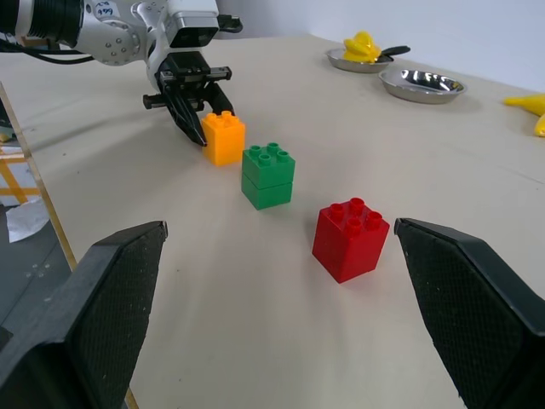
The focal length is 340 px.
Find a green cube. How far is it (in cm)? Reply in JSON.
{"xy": [267, 165], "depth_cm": 25.1}
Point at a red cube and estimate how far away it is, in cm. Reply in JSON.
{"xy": [351, 230], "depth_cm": 19.3}
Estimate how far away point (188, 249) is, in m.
0.238
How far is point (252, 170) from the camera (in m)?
0.260
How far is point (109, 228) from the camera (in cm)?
24.6
